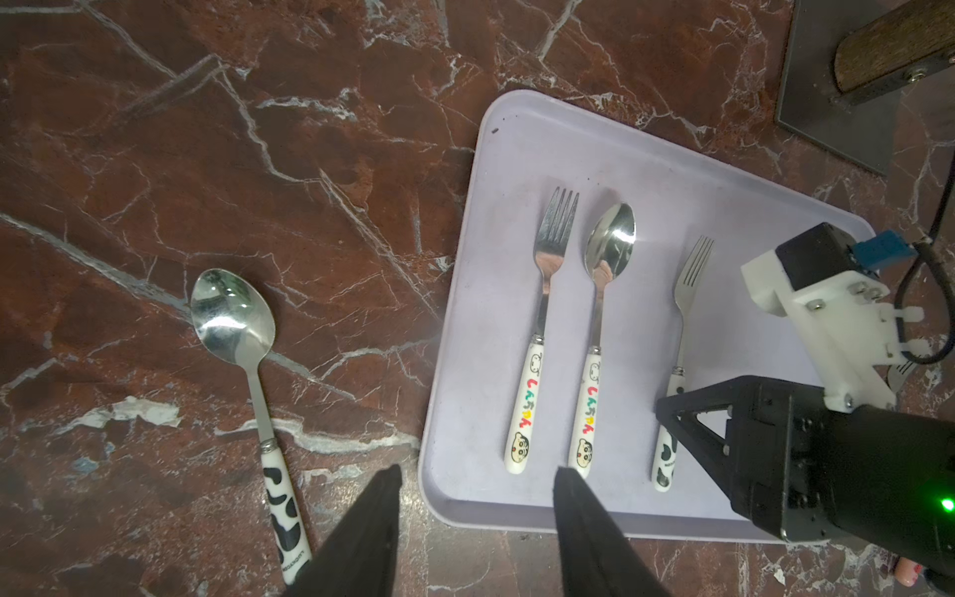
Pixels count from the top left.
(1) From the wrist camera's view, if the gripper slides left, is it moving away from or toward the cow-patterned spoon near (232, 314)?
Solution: toward
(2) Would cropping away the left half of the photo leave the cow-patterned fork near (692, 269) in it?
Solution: yes
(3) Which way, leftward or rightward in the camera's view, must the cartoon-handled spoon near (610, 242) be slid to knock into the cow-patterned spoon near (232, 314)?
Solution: leftward
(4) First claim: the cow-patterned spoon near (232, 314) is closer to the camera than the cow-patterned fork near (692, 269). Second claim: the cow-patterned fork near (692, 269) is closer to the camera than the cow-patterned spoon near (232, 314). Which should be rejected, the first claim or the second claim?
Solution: the second claim
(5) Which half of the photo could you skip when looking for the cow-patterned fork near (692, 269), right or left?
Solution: left
